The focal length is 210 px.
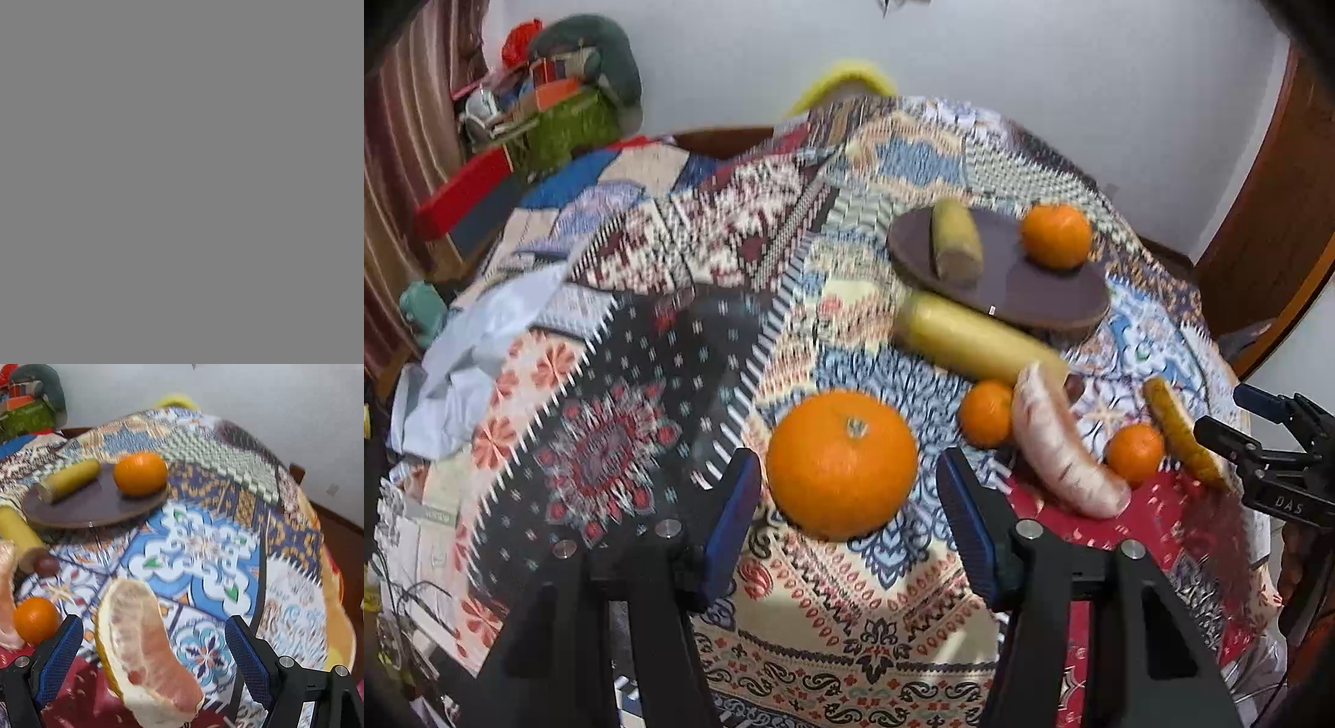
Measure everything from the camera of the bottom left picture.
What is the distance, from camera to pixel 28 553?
0.518ft

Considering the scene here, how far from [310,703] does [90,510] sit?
31.2 centimetres

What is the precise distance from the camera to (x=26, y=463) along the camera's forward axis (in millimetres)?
296

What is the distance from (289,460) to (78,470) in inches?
57.85

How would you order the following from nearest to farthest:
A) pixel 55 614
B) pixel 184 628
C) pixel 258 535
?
1. pixel 55 614
2. pixel 184 628
3. pixel 258 535

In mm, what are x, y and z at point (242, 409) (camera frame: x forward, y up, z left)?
(1124, 877, -417)

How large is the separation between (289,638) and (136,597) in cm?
14.9

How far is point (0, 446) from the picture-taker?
0.666 metres

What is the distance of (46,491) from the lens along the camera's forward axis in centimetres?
21.7

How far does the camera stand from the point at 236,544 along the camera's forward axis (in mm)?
230

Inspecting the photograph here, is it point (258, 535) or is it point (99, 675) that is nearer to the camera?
point (99, 675)

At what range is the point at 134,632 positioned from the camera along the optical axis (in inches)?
5.01

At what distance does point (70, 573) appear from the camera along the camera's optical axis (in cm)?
17.5

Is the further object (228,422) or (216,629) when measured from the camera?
(228,422)

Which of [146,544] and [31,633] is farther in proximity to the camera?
[146,544]

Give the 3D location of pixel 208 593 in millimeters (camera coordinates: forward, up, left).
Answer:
(177, -40, -23)

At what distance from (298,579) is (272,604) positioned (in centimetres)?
5.9

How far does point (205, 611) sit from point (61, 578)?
13.2cm

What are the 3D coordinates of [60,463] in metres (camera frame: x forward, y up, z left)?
(0.330, 0.161, 0.221)

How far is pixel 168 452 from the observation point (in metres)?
0.400

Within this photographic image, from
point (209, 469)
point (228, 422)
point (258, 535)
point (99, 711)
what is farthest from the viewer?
point (228, 422)

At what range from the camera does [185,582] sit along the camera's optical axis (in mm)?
179

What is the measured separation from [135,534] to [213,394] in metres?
1.323
